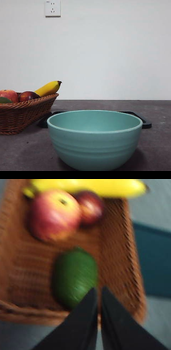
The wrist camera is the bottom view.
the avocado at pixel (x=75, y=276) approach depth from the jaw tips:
148 mm
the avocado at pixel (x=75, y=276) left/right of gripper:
left
